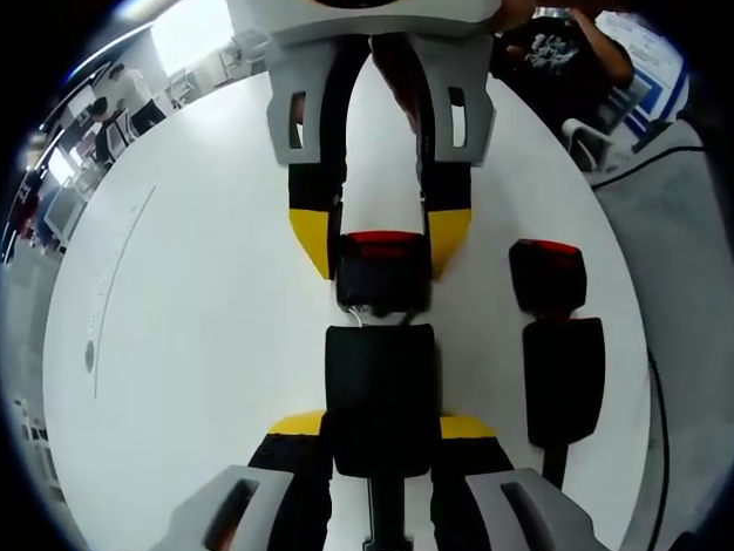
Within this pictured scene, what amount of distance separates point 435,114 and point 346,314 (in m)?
0.114

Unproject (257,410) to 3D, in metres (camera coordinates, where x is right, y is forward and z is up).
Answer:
(-0.066, 0.121, -0.079)

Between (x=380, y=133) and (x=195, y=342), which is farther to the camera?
(x=380, y=133)

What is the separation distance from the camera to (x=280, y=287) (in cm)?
15.4

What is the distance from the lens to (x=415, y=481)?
99mm

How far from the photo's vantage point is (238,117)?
0.277 metres

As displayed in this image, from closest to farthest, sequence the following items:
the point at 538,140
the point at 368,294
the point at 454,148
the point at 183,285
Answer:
the point at 454,148, the point at 368,294, the point at 183,285, the point at 538,140

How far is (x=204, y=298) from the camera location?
0.509ft

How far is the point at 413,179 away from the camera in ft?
0.609

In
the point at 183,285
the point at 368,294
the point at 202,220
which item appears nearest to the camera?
the point at 368,294

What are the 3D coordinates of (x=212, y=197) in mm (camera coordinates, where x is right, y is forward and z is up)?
(-150, 201, 78)

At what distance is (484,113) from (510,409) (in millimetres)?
153

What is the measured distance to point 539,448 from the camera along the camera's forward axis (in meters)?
0.096

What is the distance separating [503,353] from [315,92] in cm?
16.6

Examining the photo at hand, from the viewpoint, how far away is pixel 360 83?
285mm

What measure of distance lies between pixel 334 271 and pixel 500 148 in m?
0.210

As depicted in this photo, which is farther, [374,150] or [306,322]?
[374,150]

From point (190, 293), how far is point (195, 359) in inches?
2.05

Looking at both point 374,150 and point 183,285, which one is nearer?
point 183,285

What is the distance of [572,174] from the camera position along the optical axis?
191mm

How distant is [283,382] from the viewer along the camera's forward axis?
128 mm

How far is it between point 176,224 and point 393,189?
212mm

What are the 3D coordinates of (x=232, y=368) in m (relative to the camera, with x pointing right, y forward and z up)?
(-0.086, 0.133, -0.057)
